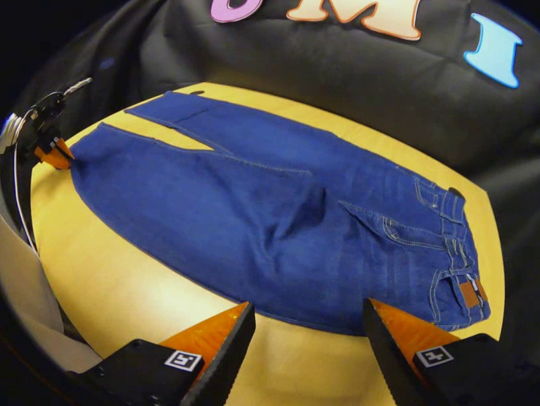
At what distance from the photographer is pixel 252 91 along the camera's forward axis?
67.1cm

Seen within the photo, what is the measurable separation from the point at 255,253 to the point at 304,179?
12.5 cm

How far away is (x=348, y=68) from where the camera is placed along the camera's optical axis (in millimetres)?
471

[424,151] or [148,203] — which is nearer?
[148,203]

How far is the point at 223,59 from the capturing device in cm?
61.3

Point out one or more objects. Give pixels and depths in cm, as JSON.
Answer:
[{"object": "waist", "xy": [463, 255], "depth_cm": 21.6}]

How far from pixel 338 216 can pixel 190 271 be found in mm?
191

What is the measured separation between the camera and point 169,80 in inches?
29.98

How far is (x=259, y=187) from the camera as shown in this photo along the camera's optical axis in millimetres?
280

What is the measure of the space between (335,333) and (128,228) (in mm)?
278

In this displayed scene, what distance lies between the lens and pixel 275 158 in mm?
346

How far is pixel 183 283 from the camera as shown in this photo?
0.201 m

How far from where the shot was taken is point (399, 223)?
262 millimetres

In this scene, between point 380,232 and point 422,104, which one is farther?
point 422,104

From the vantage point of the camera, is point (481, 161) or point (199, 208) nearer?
point (199, 208)

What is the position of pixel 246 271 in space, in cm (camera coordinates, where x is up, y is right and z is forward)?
(-7.9, -2.6, 21.1)

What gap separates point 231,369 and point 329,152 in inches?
14.91

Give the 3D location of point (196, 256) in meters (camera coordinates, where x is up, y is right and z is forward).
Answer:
(-0.063, -0.081, 0.219)
